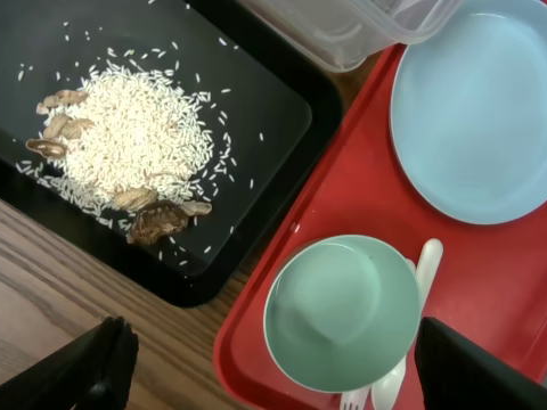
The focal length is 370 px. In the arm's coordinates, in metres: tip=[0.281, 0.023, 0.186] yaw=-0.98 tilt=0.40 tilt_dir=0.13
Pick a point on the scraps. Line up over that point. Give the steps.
Scraps: pixel (128, 144)
Spot straight below the gripper: (229, 224)
Offset right in the picture ≈ -0.072 m
Offset up in the picture ≈ 0.060 m
Picture right, in the arm's axes = (cos(yaw), sin(yaw)) = (cos(-0.98), sin(-0.98)) = (0.557, -0.830)
Picture up, in the arm's axes = (-sin(yaw), cos(yaw)) = (0.830, 0.557)
Move = offset right × picture right + offset up × picture up = -0.072 × (0.557, -0.830) + 0.060 × (0.830, 0.557) = (0.010, 0.093) m
Goal = tip + move = (0.281, 0.023) + (0.010, 0.093) = (0.291, 0.116) m
Distance to move = √(0.010² + 0.093²) = 0.094 m
Lined up already (within 0.02 m)? 0.094 ≥ 0.02, so no
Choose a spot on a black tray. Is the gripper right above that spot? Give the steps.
Black tray: pixel (266, 103)
Spot straight below the gripper: (229, 224)
Offset right in the picture ≈ 0.028 m
Offset up in the picture ≈ 0.092 m
Picture right, in the arm's axes = (cos(yaw), sin(yaw)) = (cos(-0.98), sin(-0.98)) = (0.557, -0.830)
Picture up, in the arm's axes = (-sin(yaw), cos(yaw)) = (0.830, 0.557)
Move = offset right × picture right + offset up × picture up = 0.028 × (0.557, -0.830) + 0.092 × (0.830, 0.557) = (0.092, 0.028) m
Goal = tip + move = (0.281, 0.023) + (0.092, 0.028) = (0.373, 0.051) m
Distance to move = √(0.092² + 0.028²) = 0.096 m
Lined up (within 0.02 m)? 0.096 ≥ 0.02, so no
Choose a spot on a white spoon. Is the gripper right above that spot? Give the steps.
White spoon: pixel (426, 268)
Spot straight below the gripper: (229, 224)
Offset right in the picture ≈ 0.169 m
Offset up in the picture ≈ -0.041 m
Picture right, in the arm's axes = (cos(yaw), sin(yaw)) = (cos(-0.98), sin(-0.98)) = (0.557, -0.830)
Picture up, in the arm's axes = (-sin(yaw), cos(yaw)) = (0.830, 0.557)
Move = offset right × picture right + offset up × picture up = 0.169 × (0.557, -0.830) + (-0.041) × (0.830, 0.557) = (0.060, -0.163) m
Goal = tip + move = (0.281, 0.023) + (0.060, -0.163) = (0.341, -0.140) m
Distance to move = √(0.060² + (-0.163)²) = 0.174 m
Lined up (within 0.02 m)? 0.174 ≥ 0.02, so no
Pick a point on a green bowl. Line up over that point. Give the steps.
Green bowl: pixel (342, 313)
Spot straight below the gripper: (229, 224)
Offset right in the picture ≈ 0.094 m
Offset up in the picture ≈ -0.079 m
Picture right, in the arm's axes = (cos(yaw), sin(yaw)) = (cos(-0.98), sin(-0.98)) = (0.557, -0.830)
Picture up, in the arm's axes = (-sin(yaw), cos(yaw)) = (0.830, 0.557)
Move = offset right × picture right + offset up × picture up = 0.094 × (0.557, -0.830) + (-0.079) × (0.830, 0.557) = (-0.013, -0.122) m
Goal = tip + move = (0.281, 0.023) + (-0.013, -0.122) = (0.268, -0.099) m
Distance to move = √((-0.013)² + (-0.122)²) = 0.123 m
Lined up already (within 0.02 m)? 0.123 ≥ 0.02, so no
